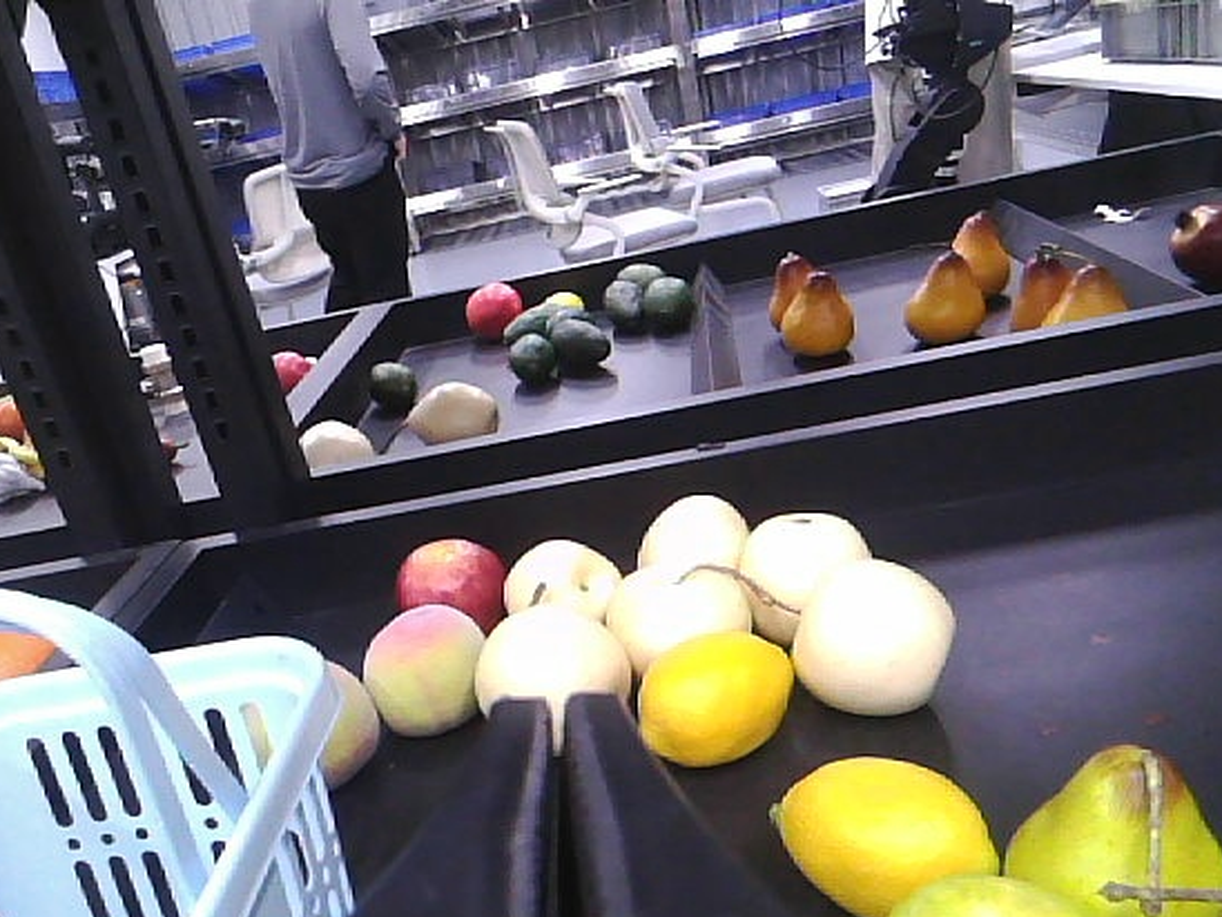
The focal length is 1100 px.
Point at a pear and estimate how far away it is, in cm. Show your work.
Position in the image: (946, 311)
Opposite edges: (921, 285), (980, 324)
Apparent span = √((980 - 921)² + (324 - 285)²) = 71 px
Actual span ≈ 7.0 cm
Distance = focal length · actual span / apparent span = 1100 · 7.0 / 71 = 108.5 cm
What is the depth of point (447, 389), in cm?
109.3
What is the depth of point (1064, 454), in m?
0.78
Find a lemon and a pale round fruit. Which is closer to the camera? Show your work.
Lemon: pixel (873, 826), depth ≈ 43.6 cm
Pale round fruit: pixel (877, 625), depth ≈ 55.4 cm
Compare the depths: 43.6 < 55.4
Closer to the camera: lemon
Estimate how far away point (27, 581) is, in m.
0.88
